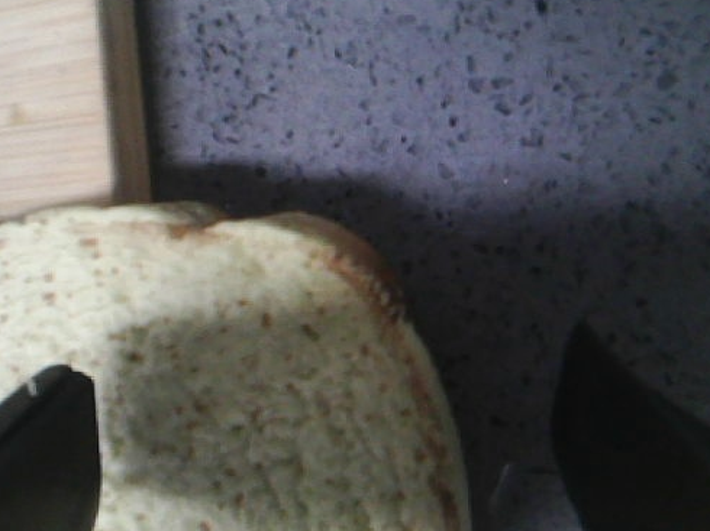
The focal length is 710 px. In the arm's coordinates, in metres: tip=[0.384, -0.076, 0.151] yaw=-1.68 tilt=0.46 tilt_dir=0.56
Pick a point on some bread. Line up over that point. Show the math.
Bread: at (280, 446)
Going straight down, the gripper lands at: (339, 397)
Offset right in the picture: about -0.011 m
Offset up in the picture: about -0.009 m
Picture right, in the arm's axes = (cos(yaw), sin(yaw)) = (cos(-1.68), sin(-1.68)) = (-0.109, -0.994)
Picture up, in the arm's axes = (-sin(yaw), cos(yaw)) = (0.994, -0.109)
Move = offset right * picture right + offset up * picture up = -0.011 * (-0.109, -0.994) + (-0.009) * (0.994, -0.109) = (-0.008, 0.012) m
Target = tip + move = (0.384, -0.076) + (-0.008, 0.012) = (0.376, -0.064) m
Length of the move = sqrt((-0.008)^2 + 0.012^2) = 0.014 m
Lined up already (within 0.02 m)? 0.014 < 0.02, so yes
